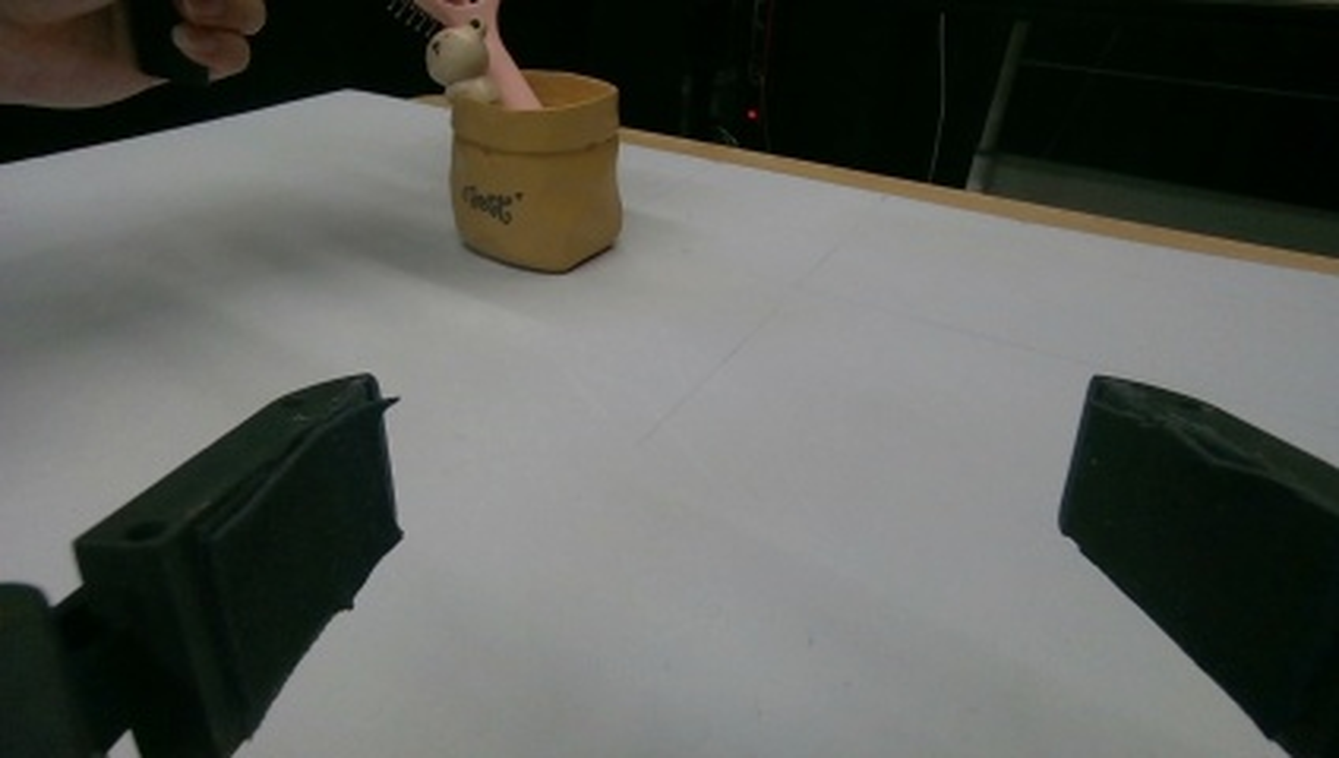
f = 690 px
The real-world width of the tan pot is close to 8 centimetres.
